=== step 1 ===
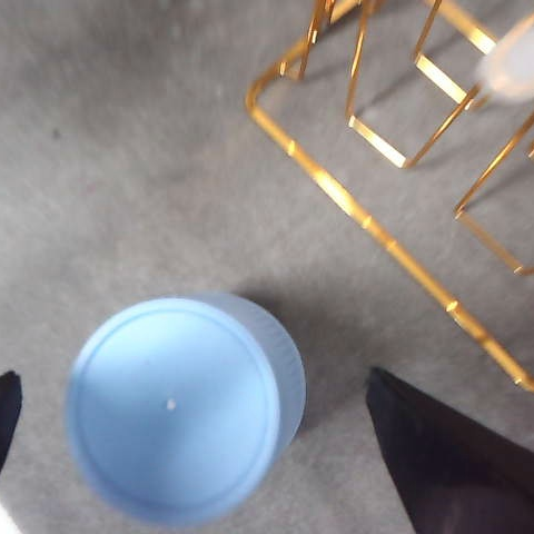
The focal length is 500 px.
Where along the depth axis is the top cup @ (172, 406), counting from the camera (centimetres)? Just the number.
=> 13.7
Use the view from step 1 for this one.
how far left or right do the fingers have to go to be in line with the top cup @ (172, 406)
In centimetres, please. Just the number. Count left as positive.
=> 0.7
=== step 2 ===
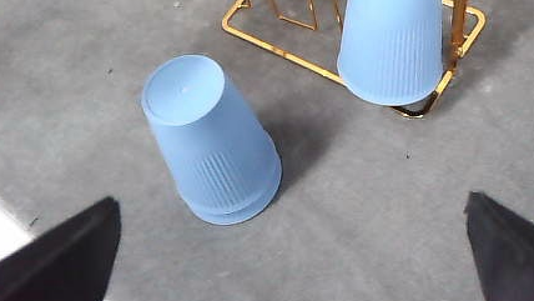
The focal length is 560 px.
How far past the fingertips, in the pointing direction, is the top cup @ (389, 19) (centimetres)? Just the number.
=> 26.0
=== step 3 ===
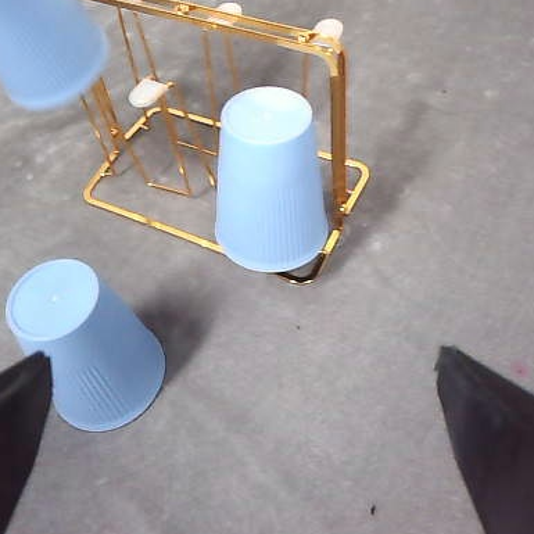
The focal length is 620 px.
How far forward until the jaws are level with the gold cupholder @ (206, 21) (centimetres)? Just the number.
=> 31.9
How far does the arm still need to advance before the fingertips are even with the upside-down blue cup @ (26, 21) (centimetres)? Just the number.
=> 27.8
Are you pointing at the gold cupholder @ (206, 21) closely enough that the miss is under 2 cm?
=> No
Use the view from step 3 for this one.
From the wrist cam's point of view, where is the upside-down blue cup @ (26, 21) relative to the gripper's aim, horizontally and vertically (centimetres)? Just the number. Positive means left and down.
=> [12.7, -4.8]
